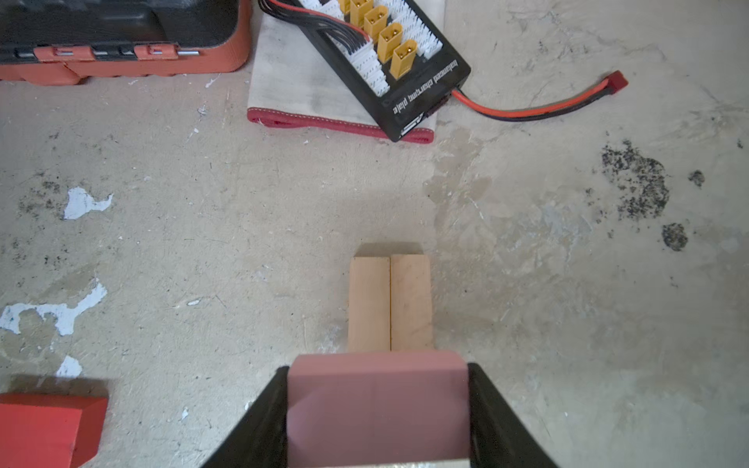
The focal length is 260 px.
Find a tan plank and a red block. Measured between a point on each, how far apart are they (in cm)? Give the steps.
Tan plank: at (368, 270), depth ≈ 15.9 cm
Red block: at (66, 426), depth ≈ 13.9 cm
Difference in the image plane ≈ 17.6 cm
Depth difference = 15.9 - 13.9 = 2.0 cm
Total distance = sqrt(difference in the image plane^2 + depth difference^2) = sqrt(17.6^2 + 2.0^2) = 17.7 cm
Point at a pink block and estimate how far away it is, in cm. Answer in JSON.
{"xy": [375, 406], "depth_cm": 8.7}
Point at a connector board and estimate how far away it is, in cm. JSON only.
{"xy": [402, 73], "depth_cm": 17.2}
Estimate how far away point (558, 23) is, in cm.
21.5
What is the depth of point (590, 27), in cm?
21.5
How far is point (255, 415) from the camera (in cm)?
7.4
